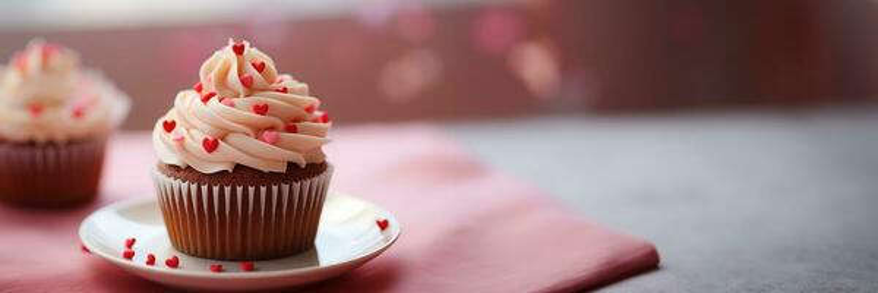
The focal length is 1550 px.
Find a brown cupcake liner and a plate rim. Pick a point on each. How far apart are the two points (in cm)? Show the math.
Brown cupcake liner: pixel (242, 217), depth ≈ 63.4 cm
Plate rim: pixel (236, 274), depth ≈ 59.3 cm
Gap in the image plane ≈ 2.0 cm
Depth gap = 63.4 − 59.3 = 4.1 cm
Distance = √(gap in the image plane² + depth gap²) = √(2.0² + 4.1²) = 4.6 cm
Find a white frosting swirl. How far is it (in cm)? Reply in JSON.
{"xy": [242, 117], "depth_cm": 62.8}
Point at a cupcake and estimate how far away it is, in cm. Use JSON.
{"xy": [243, 160], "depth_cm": 62.5}
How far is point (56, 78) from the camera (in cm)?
75.3
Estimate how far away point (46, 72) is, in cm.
75.0
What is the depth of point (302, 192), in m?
0.638
